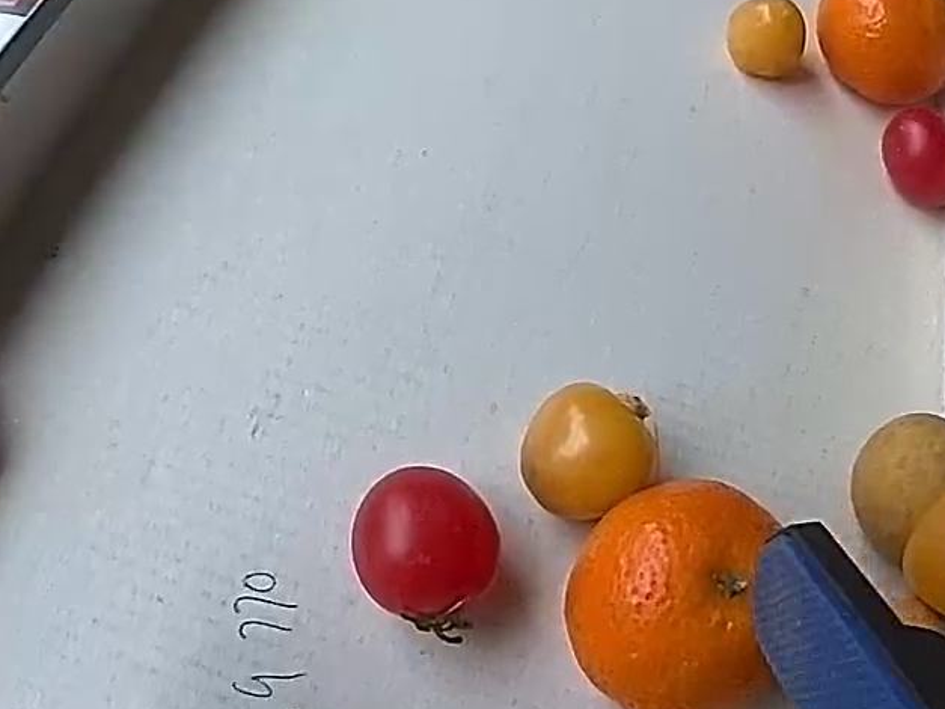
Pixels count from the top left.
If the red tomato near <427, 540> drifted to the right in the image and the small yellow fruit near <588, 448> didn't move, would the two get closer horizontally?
yes

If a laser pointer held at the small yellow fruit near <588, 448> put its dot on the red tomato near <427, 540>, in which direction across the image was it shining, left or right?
left

